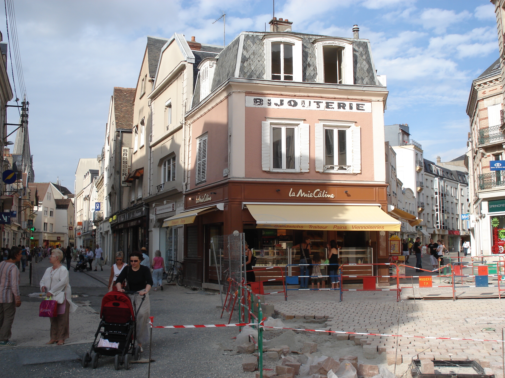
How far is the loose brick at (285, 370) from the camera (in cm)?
556.6
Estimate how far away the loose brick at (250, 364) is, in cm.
612.9
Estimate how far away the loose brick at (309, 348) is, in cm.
691.0
